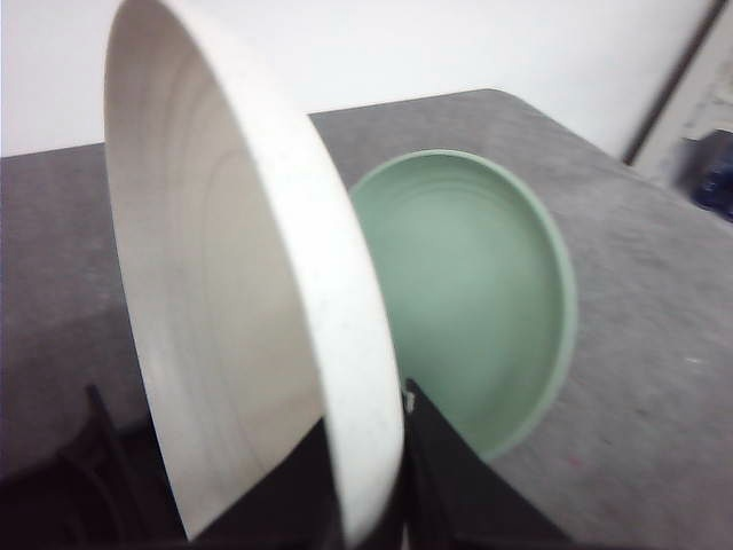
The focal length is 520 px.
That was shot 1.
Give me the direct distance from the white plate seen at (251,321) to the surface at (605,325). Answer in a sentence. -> The distance separating the white plate seen at (251,321) and the surface at (605,325) is roughly 43.1 cm.
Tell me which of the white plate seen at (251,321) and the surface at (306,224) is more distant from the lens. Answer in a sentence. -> Measured from the camera, the farther of the white plate seen at (251,321) and the surface at (306,224) is the white plate seen at (251,321).
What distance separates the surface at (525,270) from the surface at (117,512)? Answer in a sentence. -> The real-world distance between the surface at (525,270) and the surface at (117,512) is approximately 26.8 cm.
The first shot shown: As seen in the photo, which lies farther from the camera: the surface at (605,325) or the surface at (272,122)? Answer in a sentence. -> Of the surface at (605,325) and the surface at (272,122), the one sitting further away is the surface at (605,325).
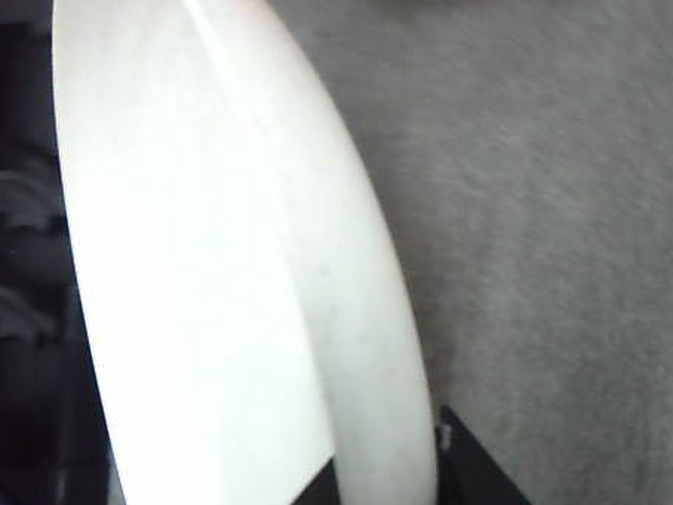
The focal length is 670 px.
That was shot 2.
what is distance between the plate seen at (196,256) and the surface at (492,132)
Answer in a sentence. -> As the crow flies, the plate seen at (196,256) to the surface at (492,132) is 9.9 cm.
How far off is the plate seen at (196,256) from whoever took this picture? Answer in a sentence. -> Relative to the camera, the plate seen at (196,256) sits at a depth of 21.0 cm.
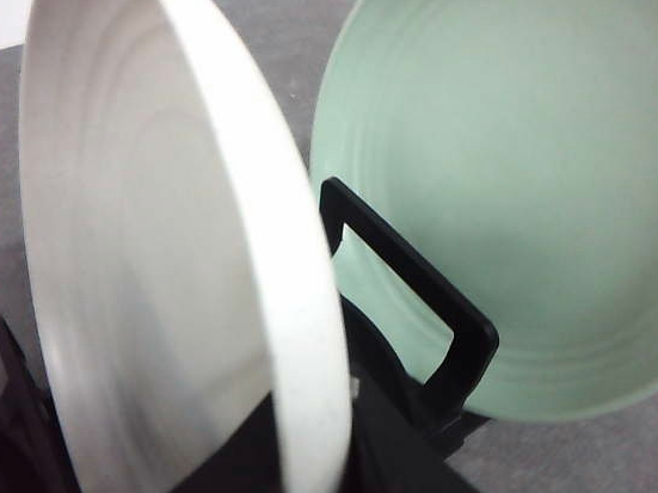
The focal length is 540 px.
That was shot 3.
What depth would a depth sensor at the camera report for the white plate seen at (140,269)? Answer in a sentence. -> Seen from the camera, the white plate seen at (140,269) lies at a depth of 19.4 cm.
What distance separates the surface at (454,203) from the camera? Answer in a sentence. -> From the viewpoint of this photo, the surface at (454,203) is 25.4 cm away.
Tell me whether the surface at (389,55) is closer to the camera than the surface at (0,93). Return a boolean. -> True
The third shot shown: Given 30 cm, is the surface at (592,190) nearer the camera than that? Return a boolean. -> True
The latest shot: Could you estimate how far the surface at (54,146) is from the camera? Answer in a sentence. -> From where the picture was taken, the surface at (54,146) is about 20.7 cm away.
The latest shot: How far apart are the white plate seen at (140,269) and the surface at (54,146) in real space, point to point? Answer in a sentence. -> The 3D distance between the white plate seen at (140,269) and the surface at (54,146) comes to 6.1 cm.
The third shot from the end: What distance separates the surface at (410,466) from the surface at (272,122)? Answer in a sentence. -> Between the surface at (410,466) and the surface at (272,122), the distance is 6.5 cm.
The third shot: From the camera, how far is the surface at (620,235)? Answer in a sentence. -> The camera sees the surface at (620,235) at a depth of 20.4 cm.
